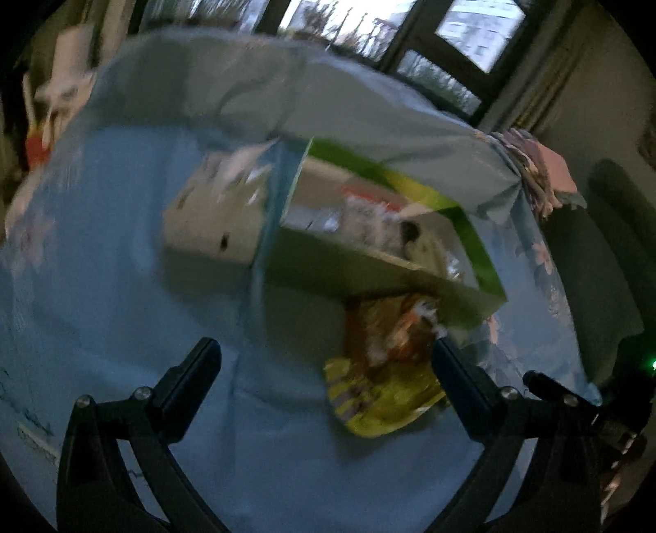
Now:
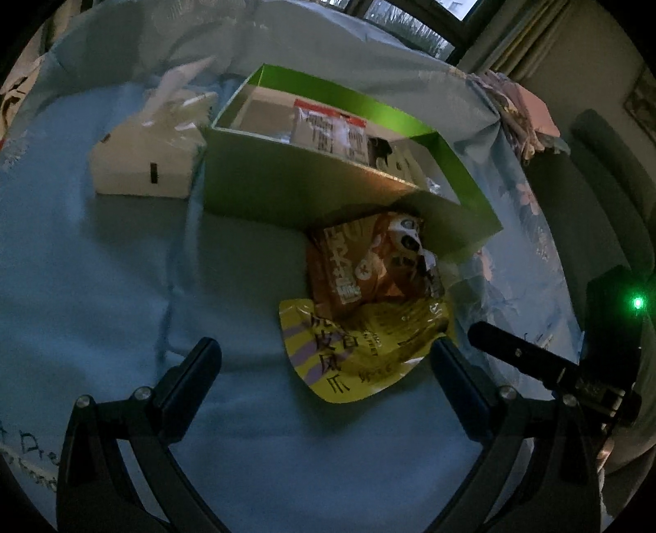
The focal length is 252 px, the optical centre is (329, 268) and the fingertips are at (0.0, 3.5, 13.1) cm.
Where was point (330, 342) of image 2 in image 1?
[361, 392]
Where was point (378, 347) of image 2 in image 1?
[396, 398]
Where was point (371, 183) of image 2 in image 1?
[401, 272]
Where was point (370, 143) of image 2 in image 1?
[402, 228]
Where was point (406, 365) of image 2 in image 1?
[416, 412]
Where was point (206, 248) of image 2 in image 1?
[268, 312]
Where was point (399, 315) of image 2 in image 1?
[414, 373]
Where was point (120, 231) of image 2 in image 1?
[192, 286]
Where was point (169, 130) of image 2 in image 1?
[236, 205]
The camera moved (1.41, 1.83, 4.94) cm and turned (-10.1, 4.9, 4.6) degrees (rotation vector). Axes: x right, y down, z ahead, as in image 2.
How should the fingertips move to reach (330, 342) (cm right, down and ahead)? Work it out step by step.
Same point in image 1: (361, 392)
Lens distortion: too large to triangulate
Depth by eye ≈ 14.1 cm
Right of the camera = (x - centre x) * depth / focal length = (330 - 329) * 14.1 / 252 = 0.1 cm
Down from the camera = (y - centre y) * depth / focal length = (342 - 268) * 14.1 / 252 = 4.1 cm
From the fingertips = (right, down, depth) - fingertips = (0.1, 4.1, 14.1) - (0.0, 3.5, 13.1) = (0.1, 0.6, 1.0) cm
If I closed now, would that point be between the fingertips? maybe
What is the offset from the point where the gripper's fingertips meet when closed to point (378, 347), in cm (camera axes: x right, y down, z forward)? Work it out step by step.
Same point in image 1: (396, 398)
Lens distortion: too large to triangulate
Depth by eye ≈ 14.2 cm
Right of the camera ≈ 2.9 cm
Down from the camera ≈ 4.7 cm
From the fingertips = (right, down, depth) - fingertips = (2.9, 4.7, 14.2) - (0.0, 3.5, 13.1) = (2.9, 1.2, 1.1) cm
If I closed now, would that point be between the fingertips? maybe
